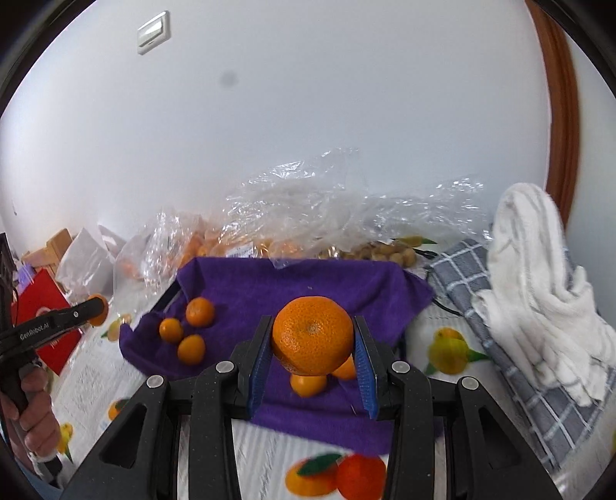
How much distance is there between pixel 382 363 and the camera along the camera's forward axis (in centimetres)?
7.8

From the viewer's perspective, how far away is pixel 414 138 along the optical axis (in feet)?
1.05

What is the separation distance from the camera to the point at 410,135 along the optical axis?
1.047 feet

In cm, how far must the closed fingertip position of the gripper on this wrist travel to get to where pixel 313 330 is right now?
3.2

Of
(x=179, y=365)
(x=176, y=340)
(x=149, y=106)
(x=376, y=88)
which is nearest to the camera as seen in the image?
(x=179, y=365)

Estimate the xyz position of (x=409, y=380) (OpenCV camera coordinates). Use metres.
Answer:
(0.032, 0.039, 0.067)

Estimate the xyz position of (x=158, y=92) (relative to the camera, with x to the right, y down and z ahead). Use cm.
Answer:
(-30.4, -33.5, 30.1)

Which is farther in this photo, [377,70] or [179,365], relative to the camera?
[377,70]

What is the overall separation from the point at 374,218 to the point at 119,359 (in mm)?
420

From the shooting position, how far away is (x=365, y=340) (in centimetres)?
9.2

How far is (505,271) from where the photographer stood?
222 mm

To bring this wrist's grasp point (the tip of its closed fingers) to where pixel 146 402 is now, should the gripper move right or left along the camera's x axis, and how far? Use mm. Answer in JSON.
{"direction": "left", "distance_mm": 53}

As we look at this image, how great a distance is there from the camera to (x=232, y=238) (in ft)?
1.21

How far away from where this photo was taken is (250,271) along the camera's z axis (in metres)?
0.34

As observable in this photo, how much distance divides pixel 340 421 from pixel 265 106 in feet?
1.39

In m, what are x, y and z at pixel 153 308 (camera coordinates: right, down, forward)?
(-0.229, 0.066, 0.282)

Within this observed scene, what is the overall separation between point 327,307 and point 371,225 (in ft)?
0.67

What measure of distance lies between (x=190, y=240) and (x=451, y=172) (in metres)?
0.47

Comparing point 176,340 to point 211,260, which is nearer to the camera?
point 176,340

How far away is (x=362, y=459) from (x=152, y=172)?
1.952ft

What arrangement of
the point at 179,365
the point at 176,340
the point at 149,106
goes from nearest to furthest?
the point at 179,365 < the point at 176,340 < the point at 149,106

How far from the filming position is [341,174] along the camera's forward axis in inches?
12.02

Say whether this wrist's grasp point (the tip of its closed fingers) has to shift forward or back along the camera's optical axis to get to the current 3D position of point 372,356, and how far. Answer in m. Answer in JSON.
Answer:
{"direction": "back", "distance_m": 0.047}

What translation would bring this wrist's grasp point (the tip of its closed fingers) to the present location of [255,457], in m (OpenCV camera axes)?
(-0.053, 0.138, 0.024)

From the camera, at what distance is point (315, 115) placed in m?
0.32
